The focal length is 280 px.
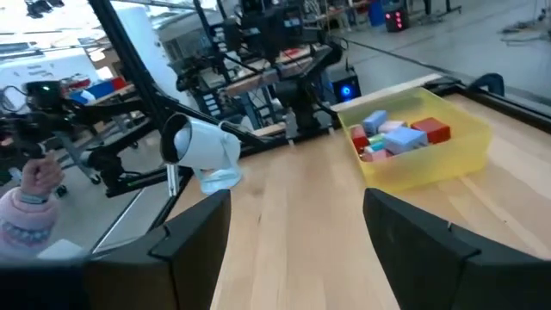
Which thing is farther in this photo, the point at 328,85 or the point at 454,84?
the point at 328,85

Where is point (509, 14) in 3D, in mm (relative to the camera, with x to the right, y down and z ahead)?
(3297, -1948, 3900)

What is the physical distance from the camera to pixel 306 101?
2.309 feet

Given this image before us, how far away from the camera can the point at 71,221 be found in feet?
9.479

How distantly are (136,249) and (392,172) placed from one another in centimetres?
40.9

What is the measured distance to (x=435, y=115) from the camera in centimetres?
55.7

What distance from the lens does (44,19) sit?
3.578 metres

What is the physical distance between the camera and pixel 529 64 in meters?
2.453

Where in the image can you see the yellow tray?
(423, 144)

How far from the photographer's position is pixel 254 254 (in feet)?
1.385

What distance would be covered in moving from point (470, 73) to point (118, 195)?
313.1cm

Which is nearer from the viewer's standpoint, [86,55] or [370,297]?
[370,297]

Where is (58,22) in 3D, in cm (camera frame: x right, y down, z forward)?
(-285.9, -173.1, 368.8)

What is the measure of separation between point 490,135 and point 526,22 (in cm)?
432.1

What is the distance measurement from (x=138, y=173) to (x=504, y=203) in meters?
0.885

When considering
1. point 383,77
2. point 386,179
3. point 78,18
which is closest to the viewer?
point 386,179

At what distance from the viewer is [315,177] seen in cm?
55.2

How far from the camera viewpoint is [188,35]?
4.104m
